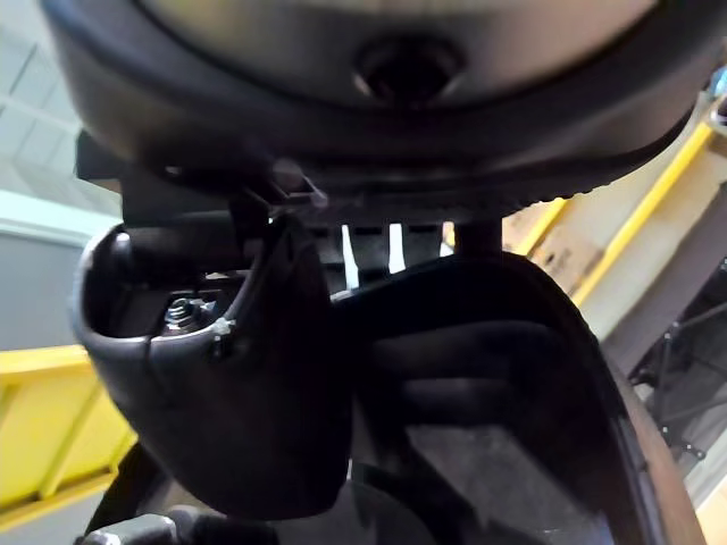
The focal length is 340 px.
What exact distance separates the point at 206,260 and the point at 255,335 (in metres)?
0.017

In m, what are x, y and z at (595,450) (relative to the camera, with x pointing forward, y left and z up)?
(0.083, -0.055, -0.041)

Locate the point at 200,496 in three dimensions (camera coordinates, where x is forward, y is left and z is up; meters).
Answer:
(0.070, 0.035, -0.045)

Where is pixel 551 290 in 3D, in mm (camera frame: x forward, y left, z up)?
(103, -54, -3)

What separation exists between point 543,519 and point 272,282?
97mm

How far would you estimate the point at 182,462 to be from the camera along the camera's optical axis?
63 millimetres

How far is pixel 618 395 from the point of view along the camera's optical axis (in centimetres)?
8.5

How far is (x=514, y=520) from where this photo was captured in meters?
0.096

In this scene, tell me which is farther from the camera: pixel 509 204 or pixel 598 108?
pixel 509 204

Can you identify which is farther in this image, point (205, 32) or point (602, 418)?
point (602, 418)

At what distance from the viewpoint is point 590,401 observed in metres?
0.087

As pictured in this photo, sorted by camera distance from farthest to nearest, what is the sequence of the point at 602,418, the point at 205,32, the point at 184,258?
1. the point at 602,418
2. the point at 184,258
3. the point at 205,32

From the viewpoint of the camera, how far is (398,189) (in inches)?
2.51

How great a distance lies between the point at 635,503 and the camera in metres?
0.073

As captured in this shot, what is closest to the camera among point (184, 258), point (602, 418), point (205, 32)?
point (205, 32)

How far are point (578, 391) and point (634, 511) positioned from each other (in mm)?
27

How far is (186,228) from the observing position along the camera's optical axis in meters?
0.060

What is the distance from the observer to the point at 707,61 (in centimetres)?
4.7

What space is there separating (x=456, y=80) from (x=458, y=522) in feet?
0.375

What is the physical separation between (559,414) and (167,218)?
0.335 ft

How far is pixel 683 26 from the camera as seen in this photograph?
0.139ft

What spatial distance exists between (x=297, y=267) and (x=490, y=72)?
46 millimetres

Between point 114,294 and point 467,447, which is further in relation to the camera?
point 467,447
